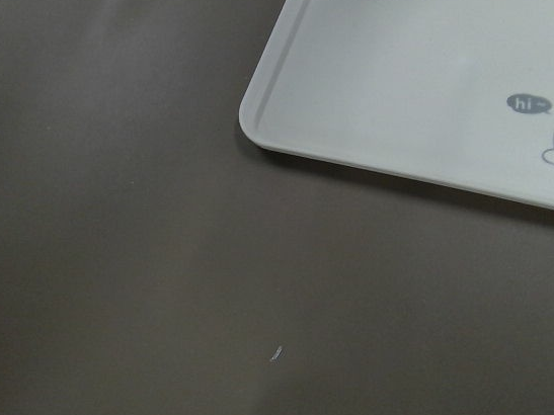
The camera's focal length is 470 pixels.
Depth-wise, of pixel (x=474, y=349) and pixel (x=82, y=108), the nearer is pixel (x=474, y=349).
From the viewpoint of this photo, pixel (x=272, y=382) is 11.6in away.
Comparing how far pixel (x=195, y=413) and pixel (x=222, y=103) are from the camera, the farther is pixel (x=222, y=103).
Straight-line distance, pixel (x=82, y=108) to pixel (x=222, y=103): 5.3in.
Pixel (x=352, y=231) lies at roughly 12.7in from the camera.
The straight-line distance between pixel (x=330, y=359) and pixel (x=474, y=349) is 3.4in.
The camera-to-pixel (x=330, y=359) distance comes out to 11.5in.
